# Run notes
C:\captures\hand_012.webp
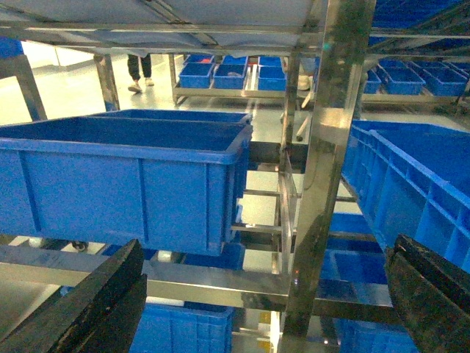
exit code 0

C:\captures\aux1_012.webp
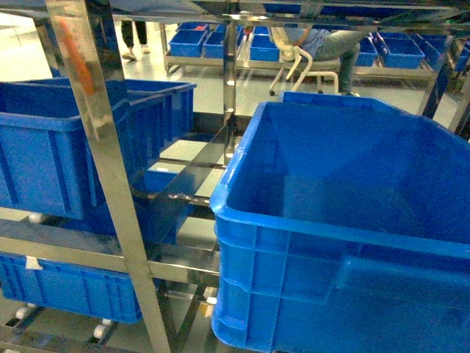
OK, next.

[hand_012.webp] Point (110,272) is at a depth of 0.080 m.
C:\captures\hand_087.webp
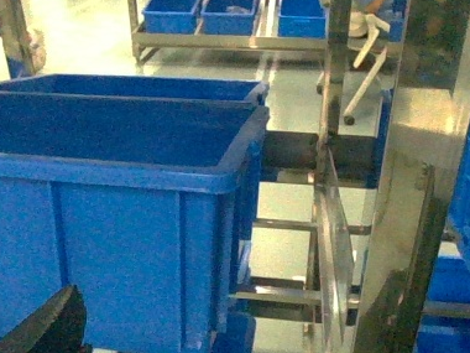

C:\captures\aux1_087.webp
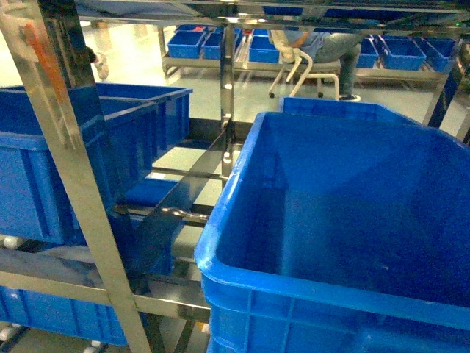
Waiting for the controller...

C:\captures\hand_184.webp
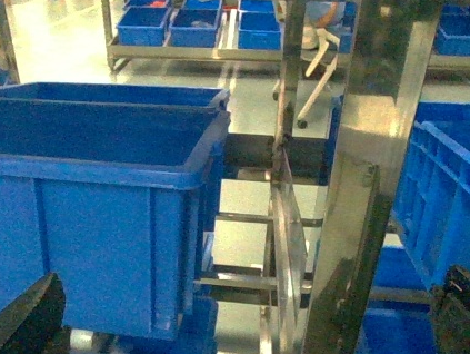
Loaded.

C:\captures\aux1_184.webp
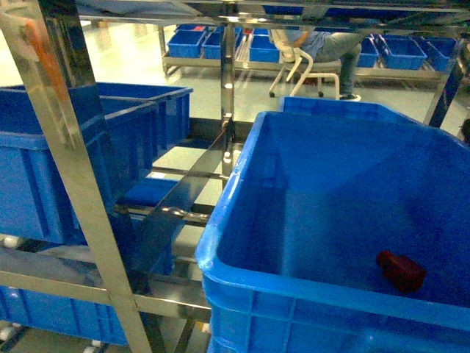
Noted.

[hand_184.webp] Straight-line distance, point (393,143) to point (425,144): 0.362 m.
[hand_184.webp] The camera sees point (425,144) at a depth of 0.569 m.
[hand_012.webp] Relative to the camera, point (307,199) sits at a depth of 0.330 m.
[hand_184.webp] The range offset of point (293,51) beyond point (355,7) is 0.744 m.
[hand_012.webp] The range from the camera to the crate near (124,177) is 0.442 m.
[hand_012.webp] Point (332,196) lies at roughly 0.325 m from the camera.
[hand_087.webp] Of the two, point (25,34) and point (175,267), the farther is point (25,34).
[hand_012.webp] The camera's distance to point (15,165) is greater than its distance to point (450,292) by 0.384 m.
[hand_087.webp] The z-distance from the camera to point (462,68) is 0.218 m.
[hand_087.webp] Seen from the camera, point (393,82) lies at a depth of 0.236 m.
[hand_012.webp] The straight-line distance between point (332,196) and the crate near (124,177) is 0.299 m.
